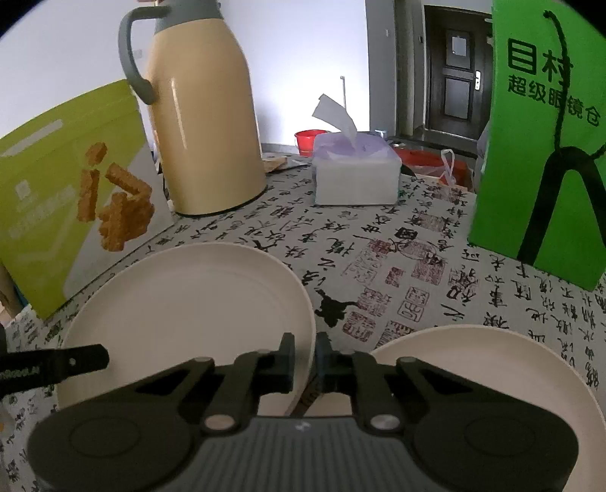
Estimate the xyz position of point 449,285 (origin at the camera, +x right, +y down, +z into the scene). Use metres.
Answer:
(0.126, 0.011, 0.221)

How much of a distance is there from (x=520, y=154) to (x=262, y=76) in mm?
3135

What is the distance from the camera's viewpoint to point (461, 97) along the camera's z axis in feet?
10.513

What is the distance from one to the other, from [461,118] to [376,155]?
454.4 centimetres

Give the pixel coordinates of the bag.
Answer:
(545, 133)

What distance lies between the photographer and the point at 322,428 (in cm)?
5.4

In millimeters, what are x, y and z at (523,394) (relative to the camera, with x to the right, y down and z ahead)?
(141, 78, 127)

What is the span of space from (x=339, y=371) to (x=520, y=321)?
18.8 cm

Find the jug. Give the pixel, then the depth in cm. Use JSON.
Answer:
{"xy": [205, 125], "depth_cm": 27.9}

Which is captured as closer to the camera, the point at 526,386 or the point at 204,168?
the point at 526,386

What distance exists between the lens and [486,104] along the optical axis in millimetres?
3028

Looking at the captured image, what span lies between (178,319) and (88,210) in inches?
6.88

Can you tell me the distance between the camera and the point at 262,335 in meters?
0.181

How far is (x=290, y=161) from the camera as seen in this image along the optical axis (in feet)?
1.536

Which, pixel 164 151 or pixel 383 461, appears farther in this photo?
pixel 164 151

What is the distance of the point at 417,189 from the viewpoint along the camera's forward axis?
0.365 m

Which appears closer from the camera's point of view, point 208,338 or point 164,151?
point 208,338

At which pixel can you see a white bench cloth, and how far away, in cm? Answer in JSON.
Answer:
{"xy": [379, 242], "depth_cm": 27.2}

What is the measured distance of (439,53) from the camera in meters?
2.946

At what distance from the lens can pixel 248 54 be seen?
7.747ft
